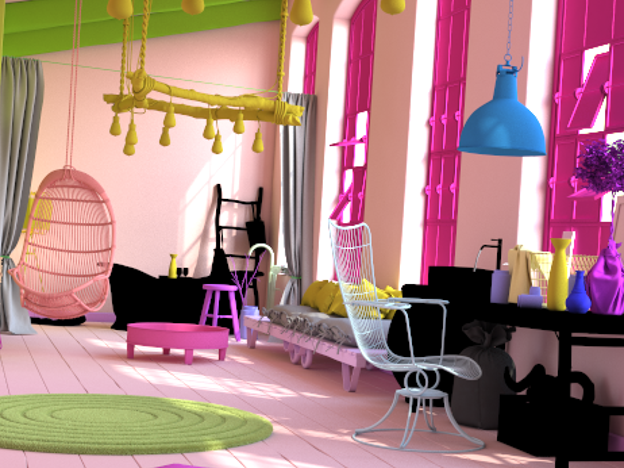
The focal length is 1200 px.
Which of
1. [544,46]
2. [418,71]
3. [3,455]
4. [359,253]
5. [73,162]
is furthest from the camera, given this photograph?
[73,162]

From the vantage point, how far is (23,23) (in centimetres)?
1210

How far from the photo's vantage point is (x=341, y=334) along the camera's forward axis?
9.25 metres

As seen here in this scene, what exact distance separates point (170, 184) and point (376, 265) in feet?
14.6

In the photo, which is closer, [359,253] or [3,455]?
[3,455]

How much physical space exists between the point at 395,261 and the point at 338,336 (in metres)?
1.33

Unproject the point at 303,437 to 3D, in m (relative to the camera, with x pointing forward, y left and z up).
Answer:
(6.71, 0.05, -1.14)

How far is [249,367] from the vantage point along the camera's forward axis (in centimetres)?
1029

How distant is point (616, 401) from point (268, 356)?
5122 mm

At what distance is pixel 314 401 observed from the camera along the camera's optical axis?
27.3 feet

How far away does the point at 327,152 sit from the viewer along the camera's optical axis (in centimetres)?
1290

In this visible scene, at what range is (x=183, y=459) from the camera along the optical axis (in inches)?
231

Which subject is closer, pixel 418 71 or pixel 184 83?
pixel 418 71

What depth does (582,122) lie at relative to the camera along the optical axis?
300 inches

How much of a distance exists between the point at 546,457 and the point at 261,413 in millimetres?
1962

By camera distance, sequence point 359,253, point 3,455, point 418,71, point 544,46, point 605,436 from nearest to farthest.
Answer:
1. point 3,455
2. point 605,436
3. point 544,46
4. point 418,71
5. point 359,253

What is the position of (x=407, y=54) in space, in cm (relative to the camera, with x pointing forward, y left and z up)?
(1054, -84, 157)

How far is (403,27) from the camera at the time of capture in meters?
10.7

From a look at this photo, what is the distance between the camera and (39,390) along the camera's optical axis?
813 centimetres

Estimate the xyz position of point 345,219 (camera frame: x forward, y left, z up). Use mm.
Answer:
(12955, -362, 152)

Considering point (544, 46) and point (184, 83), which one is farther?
point (184, 83)

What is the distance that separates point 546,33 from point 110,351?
5098 millimetres

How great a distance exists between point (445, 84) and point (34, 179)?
6.01m
